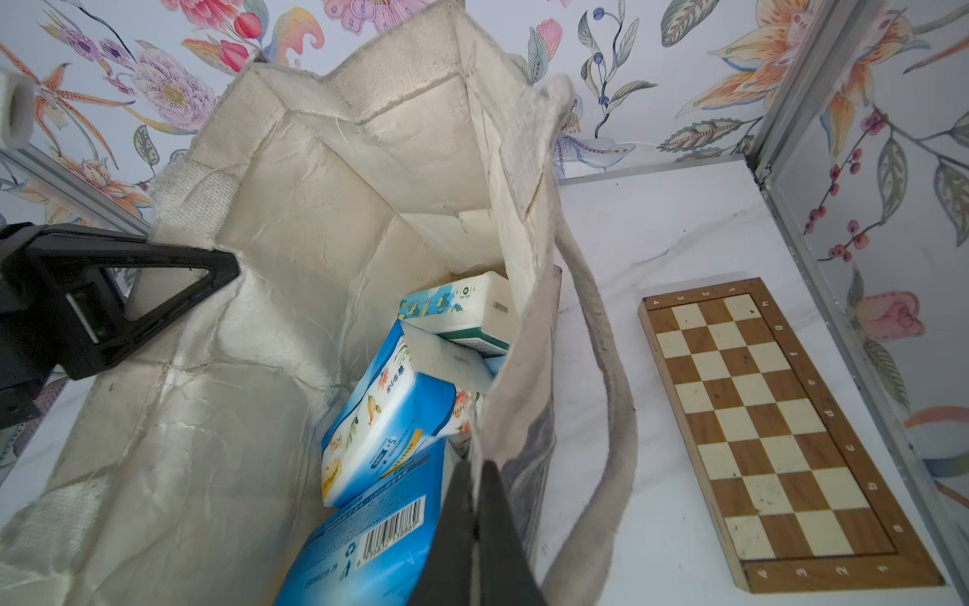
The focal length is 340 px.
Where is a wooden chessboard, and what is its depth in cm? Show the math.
Pixel: (809, 518)
Endpoints: (704, 494), (841, 412)
Span in the image = √((841 - 704)² + (494 - 412)²) = 160 px
Physical span ≈ 13.5 cm
Depth = focal length · physical span / span in the image = 340 · 13.5 / 160 = 28.7 cm
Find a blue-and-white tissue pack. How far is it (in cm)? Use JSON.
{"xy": [415, 400], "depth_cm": 23.4}
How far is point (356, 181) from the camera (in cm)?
27.2
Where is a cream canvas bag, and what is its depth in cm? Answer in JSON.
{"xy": [368, 180], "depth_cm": 27.3}
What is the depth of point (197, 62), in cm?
47.1
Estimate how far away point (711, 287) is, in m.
0.37
